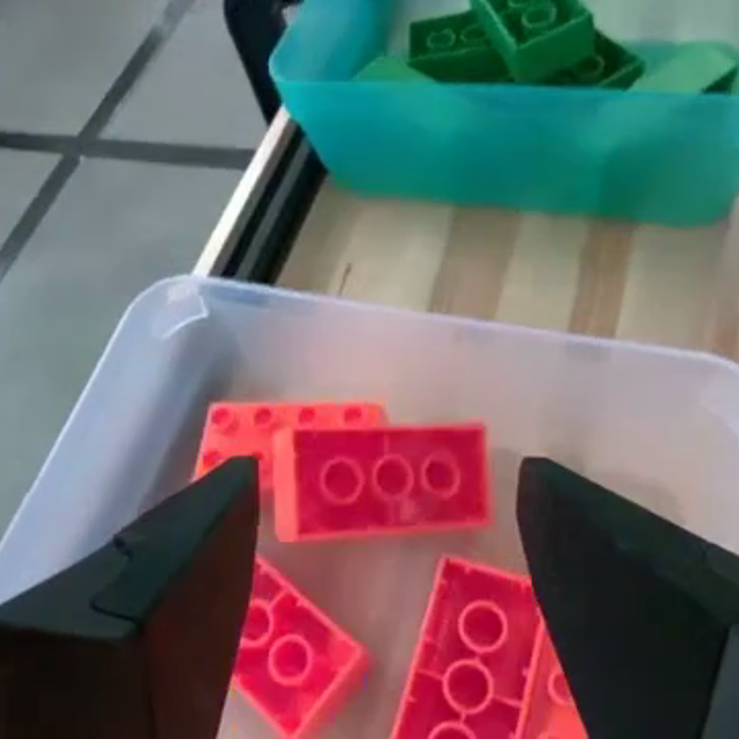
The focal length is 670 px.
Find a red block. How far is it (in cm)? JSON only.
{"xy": [469, 676], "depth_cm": 18.2}
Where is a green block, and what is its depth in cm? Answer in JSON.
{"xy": [450, 52], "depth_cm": 30.2}
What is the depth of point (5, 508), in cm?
131.9
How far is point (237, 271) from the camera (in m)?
0.284
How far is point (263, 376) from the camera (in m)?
0.256
